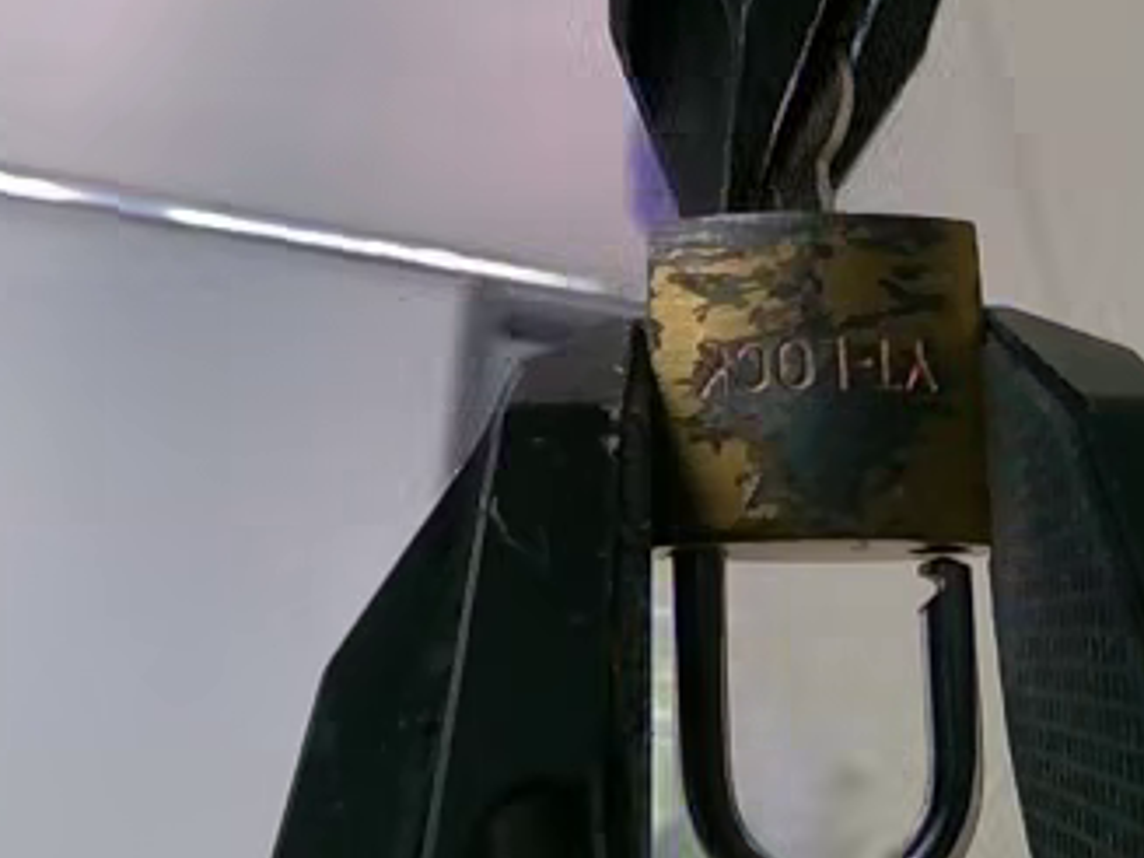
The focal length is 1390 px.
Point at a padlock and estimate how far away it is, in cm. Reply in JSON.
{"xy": [813, 341], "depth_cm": 9.3}
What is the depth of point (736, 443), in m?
0.092
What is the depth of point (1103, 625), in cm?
6.8
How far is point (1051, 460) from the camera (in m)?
0.079
